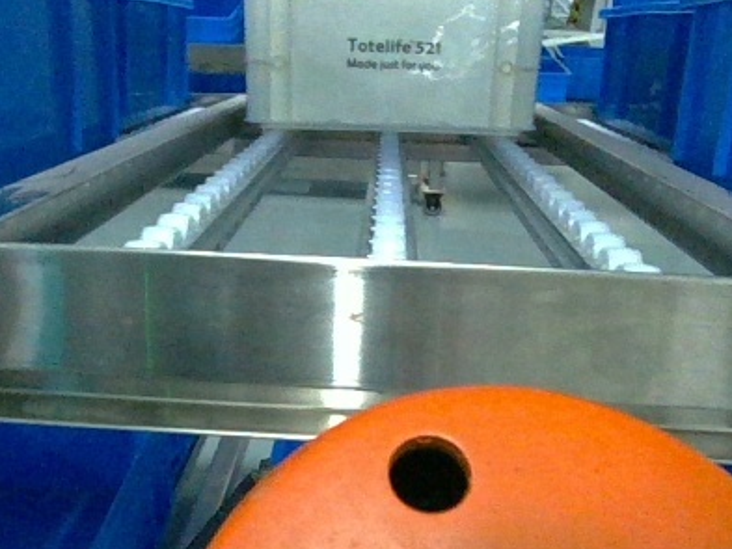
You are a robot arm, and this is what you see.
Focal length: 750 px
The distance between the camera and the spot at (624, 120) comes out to 1.138 meters.
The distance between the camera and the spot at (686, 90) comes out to 0.766 meters.
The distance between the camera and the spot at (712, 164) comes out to 0.716 meters.
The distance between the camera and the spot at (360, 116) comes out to 1.022 meters.
